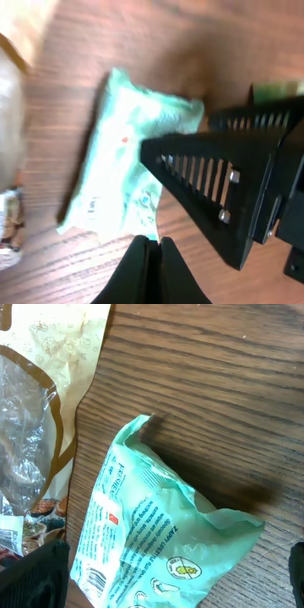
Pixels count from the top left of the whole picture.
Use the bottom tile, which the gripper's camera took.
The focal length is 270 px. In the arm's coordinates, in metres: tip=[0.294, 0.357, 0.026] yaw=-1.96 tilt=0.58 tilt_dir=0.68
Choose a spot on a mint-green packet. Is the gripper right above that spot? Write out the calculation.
Mint-green packet: pixel (162, 540)
Going straight down, the gripper lands at: (184, 555)
Gap right in the image ≈ -0.006 m
Gap up in the image ≈ 0.006 m
Image right, in the arm's axes = (cos(yaw), sin(yaw)) = (cos(-1.96), sin(-1.96)) = (-0.379, -0.925)
Image up, in the arm's axes = (-sin(yaw), cos(yaw)) = (0.925, -0.379)
Move = gap right × image right + gap up × image up = -0.006 × (-0.379, -0.925) + 0.006 × (0.925, -0.379) = (0.008, 0.003) m
Target = tip + move = (0.294, 0.357) + (0.008, 0.003) = (0.302, 0.360) m
Distance to move = √(0.008² + 0.003²) = 0.009 m
Lined up (within 0.02 m)? 0.009 < 0.02, so yes
